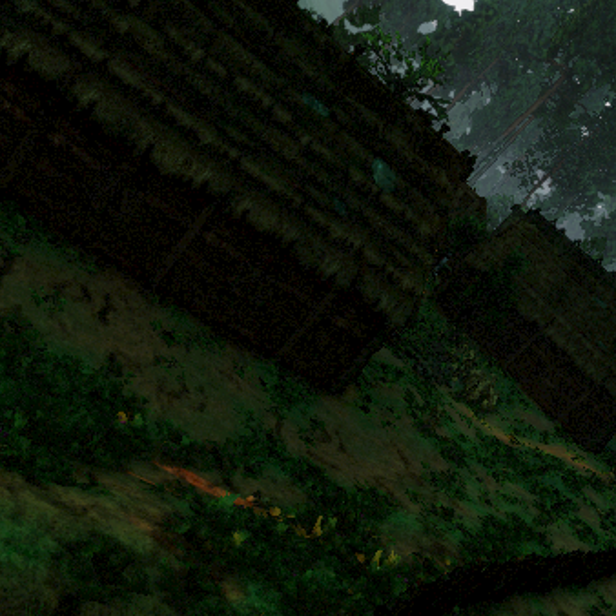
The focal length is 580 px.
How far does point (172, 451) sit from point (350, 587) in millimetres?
4234

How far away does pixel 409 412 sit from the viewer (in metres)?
19.1

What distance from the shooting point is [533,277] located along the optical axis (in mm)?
32210

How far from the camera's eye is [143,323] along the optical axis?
14080 mm

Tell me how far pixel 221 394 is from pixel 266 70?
839 cm

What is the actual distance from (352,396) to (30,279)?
9704 mm

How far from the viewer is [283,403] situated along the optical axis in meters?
15.3

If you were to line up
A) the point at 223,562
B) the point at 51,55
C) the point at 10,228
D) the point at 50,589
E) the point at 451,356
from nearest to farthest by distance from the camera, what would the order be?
the point at 50,589 < the point at 223,562 < the point at 51,55 < the point at 10,228 < the point at 451,356

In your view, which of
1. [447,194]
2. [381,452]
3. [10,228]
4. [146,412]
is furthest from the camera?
[447,194]

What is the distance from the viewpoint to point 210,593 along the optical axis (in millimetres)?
6199

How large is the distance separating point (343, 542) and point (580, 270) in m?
27.9

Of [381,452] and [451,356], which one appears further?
[451,356]

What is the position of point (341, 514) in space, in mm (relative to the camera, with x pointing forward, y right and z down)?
(11385, 722, 3949)

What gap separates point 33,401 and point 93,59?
7546mm

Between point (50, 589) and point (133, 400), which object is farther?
point (133, 400)

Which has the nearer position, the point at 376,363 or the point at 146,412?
the point at 146,412

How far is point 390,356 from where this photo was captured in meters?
24.3

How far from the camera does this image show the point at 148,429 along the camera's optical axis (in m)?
11.4

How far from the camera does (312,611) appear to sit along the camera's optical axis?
288 inches

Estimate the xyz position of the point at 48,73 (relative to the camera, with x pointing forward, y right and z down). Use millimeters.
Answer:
(12814, -5347, -4948)

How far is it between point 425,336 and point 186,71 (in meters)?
20.5

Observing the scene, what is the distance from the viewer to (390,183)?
16.7 meters

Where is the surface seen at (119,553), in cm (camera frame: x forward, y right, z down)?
(590, -173, 231)
